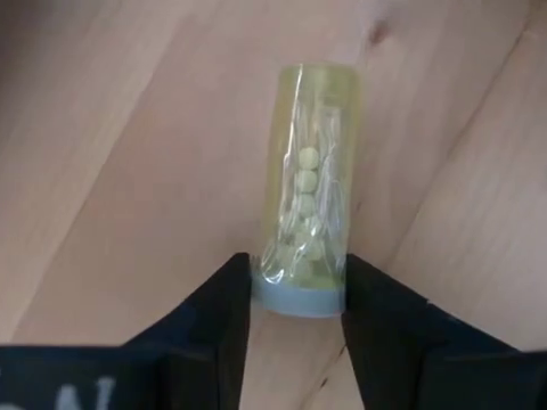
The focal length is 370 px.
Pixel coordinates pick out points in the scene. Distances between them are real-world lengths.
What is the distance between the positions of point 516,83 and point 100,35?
0.417ft

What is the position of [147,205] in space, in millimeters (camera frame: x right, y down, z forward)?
(-41, 0, 118)

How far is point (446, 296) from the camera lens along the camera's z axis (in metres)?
0.109

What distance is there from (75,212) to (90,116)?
32 mm

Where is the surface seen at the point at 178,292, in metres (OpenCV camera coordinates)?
(-0.031, 0.028, 0.118)

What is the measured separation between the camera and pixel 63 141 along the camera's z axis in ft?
0.397

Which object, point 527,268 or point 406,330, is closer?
point 406,330

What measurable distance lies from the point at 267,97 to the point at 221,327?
74 mm

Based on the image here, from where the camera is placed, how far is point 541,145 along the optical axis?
0.105m

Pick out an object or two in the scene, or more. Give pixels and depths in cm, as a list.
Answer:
- yellowish bottle [310, 181]: 9.4 cm

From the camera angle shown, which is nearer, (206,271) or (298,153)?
(298,153)

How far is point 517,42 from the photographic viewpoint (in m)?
0.104

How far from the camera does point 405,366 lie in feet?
0.225

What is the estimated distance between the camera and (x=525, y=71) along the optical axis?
0.104 m

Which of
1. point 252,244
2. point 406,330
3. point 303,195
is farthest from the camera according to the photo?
point 252,244

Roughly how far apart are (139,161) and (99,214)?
2.3cm

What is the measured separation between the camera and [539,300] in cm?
10.6

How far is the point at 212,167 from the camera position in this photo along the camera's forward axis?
116mm
